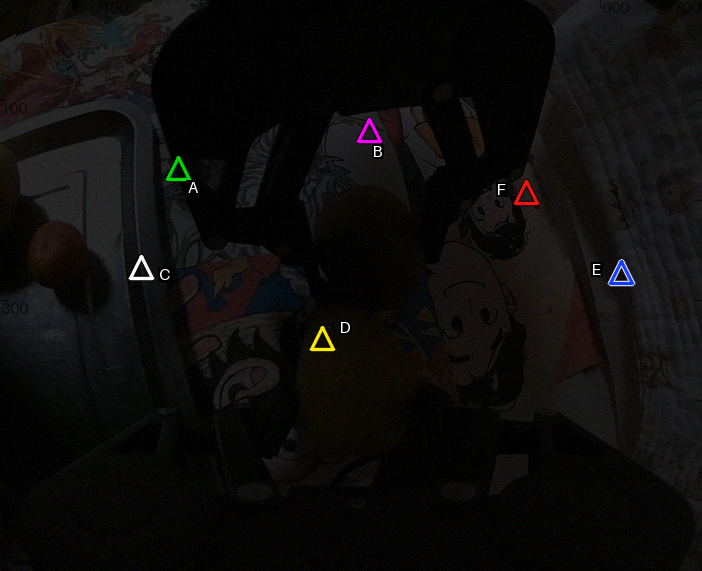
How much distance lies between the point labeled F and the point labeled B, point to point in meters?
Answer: 0.154 metres.
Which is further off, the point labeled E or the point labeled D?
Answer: The point labeled E.
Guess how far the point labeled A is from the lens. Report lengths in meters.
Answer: 0.091 metres.
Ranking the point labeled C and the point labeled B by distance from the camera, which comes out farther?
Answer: The point labeled B.
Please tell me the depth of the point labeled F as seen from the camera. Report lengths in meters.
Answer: 0.278 metres.
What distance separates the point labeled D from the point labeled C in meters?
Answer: 0.095 metres.
